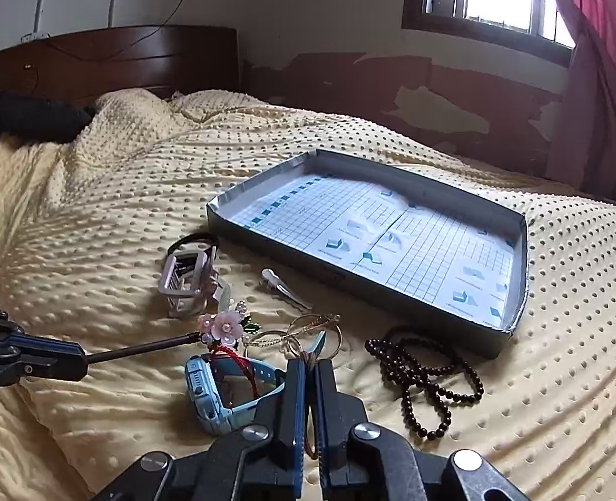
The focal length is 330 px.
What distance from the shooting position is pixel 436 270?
0.33 meters

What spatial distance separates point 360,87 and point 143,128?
2.895ft

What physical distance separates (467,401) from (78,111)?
3.428 ft

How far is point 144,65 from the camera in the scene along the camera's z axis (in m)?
1.08

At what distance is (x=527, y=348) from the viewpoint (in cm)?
23.3

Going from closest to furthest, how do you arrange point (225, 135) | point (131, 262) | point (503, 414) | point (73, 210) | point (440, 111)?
point (503, 414), point (131, 262), point (73, 210), point (225, 135), point (440, 111)

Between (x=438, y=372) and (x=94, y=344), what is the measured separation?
0.28 m

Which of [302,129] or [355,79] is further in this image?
[355,79]

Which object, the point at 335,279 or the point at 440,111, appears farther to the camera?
the point at 440,111

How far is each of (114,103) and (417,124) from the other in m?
1.04

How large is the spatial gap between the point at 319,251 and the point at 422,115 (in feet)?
3.31

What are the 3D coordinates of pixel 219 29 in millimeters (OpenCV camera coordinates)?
(-427, -1107, 1290)

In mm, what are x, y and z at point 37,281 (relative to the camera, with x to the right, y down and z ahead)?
(-298, 24, 265)

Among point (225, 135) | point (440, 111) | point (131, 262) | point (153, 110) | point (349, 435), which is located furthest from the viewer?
point (440, 111)

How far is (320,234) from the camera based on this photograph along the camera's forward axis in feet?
1.22

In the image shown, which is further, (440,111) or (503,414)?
(440,111)

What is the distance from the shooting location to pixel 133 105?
741mm

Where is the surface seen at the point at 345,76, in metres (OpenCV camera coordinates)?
(0.157, -0.740, 1.226)

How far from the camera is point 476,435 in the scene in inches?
6.37

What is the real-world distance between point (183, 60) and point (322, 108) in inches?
26.71

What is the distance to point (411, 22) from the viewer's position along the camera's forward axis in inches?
38.10

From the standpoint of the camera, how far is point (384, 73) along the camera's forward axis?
1.12m

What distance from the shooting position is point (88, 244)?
31.9cm
